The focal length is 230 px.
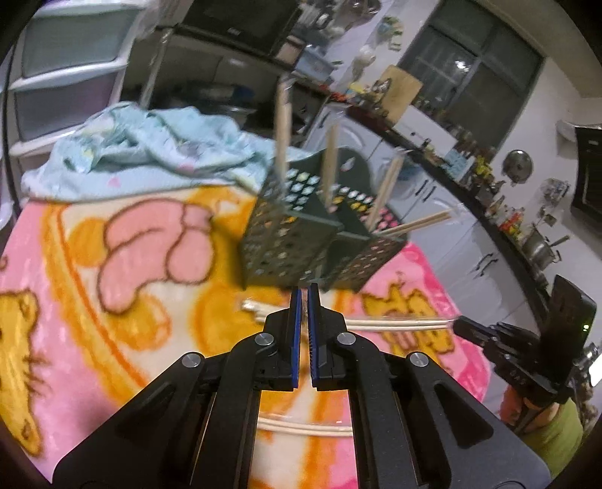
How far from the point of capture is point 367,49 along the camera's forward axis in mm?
1271

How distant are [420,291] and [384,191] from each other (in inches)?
9.95

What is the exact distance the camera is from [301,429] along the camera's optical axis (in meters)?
0.154

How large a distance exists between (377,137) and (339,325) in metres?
1.443

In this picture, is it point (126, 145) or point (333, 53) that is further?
point (333, 53)

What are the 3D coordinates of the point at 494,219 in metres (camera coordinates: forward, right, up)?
(1.409, 1.588, 0.163)

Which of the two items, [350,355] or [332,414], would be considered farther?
[332,414]

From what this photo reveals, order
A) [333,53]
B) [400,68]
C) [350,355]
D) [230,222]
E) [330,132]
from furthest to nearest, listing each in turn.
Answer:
[400,68] > [333,53] > [230,222] > [330,132] > [350,355]

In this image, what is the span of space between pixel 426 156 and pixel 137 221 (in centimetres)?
178.5

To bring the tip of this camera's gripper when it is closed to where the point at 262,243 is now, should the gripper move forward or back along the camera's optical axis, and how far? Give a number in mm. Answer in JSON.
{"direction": "forward", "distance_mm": 81}

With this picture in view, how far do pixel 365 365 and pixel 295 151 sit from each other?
646mm

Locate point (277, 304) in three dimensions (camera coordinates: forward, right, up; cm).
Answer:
(25.0, -2.6, -7.2)

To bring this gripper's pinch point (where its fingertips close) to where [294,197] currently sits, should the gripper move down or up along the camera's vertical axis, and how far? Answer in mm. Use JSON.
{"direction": "up", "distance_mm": 83}

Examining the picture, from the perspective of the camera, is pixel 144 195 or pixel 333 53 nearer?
pixel 144 195

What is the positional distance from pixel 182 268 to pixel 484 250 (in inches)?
53.17

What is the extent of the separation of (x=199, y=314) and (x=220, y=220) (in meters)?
0.142

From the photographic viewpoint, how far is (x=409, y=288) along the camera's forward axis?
0.407 m

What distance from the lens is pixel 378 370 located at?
6.1 cm

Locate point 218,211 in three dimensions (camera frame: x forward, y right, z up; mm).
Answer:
(309, -115, 39)

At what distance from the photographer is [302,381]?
7.68 inches

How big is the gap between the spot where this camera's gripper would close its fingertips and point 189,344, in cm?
11.9

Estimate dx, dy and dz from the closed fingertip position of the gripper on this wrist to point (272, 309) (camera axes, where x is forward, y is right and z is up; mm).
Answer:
(106, -30, -38)

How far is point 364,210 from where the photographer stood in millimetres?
315

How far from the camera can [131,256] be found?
195mm

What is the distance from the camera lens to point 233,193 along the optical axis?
0.358 m

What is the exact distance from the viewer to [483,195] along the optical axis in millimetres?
1428

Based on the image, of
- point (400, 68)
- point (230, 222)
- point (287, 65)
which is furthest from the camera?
point (400, 68)
